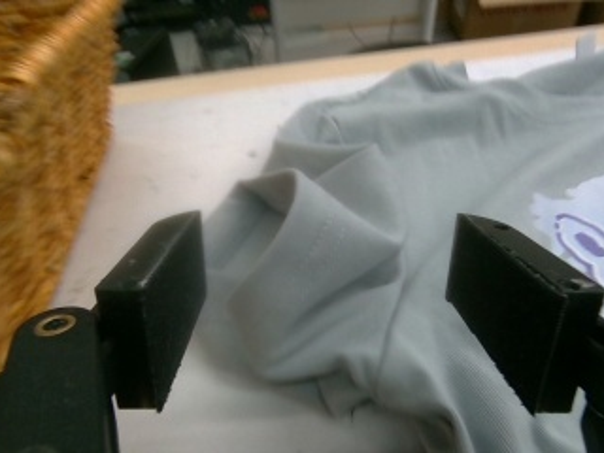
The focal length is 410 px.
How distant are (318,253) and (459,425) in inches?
2.33

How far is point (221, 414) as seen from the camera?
0.130 meters

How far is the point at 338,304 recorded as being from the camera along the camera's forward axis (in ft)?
0.432

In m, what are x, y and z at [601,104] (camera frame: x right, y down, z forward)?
(0.163, -0.066, 0.228)

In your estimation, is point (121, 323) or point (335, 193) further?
point (335, 193)

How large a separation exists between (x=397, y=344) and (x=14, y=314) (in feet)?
0.408

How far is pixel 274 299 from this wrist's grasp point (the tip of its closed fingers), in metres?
0.022

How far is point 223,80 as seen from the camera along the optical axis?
362 mm

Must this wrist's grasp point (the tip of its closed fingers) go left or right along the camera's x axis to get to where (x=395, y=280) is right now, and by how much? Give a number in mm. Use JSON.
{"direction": "right", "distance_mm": 26}

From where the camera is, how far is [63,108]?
16.4 cm

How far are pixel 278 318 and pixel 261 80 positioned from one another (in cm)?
27.4

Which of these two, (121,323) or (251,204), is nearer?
(121,323)

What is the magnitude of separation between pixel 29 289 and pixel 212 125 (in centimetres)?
16.2

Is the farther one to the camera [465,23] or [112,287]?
[465,23]

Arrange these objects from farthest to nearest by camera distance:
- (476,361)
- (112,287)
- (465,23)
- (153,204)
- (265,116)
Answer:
(465,23)
(265,116)
(153,204)
(476,361)
(112,287)

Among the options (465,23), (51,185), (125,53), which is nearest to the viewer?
(51,185)

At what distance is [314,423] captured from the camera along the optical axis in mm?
127

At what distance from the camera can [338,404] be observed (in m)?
0.127

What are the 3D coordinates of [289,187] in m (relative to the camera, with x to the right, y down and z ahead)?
(-0.005, -0.015, 0.161)

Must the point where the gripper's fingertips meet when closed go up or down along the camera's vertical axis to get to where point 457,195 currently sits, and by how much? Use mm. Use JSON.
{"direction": "up", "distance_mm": 23}

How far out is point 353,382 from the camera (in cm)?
12.0

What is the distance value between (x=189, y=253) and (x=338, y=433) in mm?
76

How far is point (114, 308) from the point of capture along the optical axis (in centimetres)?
6.7

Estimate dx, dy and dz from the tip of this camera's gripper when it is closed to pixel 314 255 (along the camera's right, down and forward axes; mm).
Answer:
(-2, 1, 15)

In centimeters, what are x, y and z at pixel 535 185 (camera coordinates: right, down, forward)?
(11.4, -2.0, 20.4)

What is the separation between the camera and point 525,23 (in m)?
1.926

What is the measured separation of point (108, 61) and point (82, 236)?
0.350ft
